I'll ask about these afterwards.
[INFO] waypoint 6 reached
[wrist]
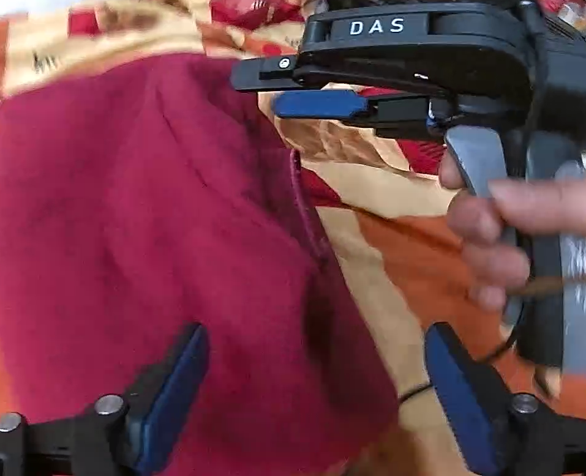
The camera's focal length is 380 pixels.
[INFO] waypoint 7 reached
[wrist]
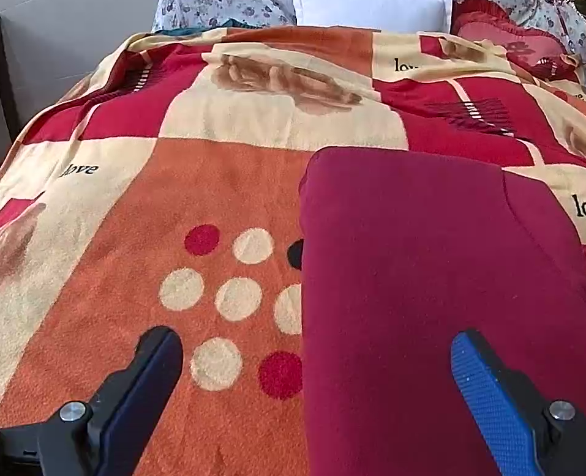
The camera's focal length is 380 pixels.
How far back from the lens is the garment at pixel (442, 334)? The depth is 156 mm.
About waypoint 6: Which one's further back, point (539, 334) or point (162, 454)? The farther one is point (539, 334).
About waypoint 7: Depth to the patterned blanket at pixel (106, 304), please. 239 mm from the camera.
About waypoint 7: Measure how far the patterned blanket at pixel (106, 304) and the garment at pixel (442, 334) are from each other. 215 mm
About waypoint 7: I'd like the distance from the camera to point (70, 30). It's roughly 1164 mm from the lens.
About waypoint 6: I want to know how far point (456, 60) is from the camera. It's roughly 107 mm from the lens.
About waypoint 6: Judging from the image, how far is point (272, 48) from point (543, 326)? Straight line: 557 mm.
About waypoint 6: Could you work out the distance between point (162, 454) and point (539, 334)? Just about 135 mm.
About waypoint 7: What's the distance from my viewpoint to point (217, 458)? 171 mm from the camera.
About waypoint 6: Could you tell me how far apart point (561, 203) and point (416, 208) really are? Estimated: 237 mm.
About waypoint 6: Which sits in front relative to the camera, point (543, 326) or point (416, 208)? I'd say point (543, 326).
